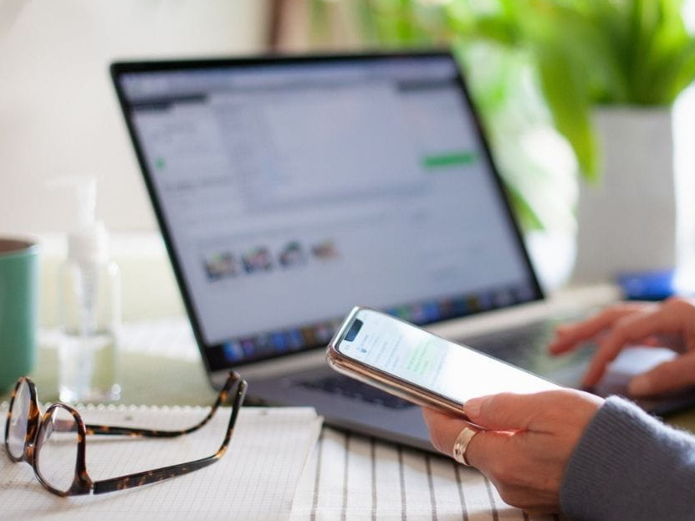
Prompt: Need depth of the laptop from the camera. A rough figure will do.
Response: ~119 centimeters

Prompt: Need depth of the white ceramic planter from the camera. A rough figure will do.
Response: ~142 centimeters

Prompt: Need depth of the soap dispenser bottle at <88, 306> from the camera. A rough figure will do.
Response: ~107 centimeters

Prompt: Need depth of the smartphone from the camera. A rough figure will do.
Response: ~95 centimeters

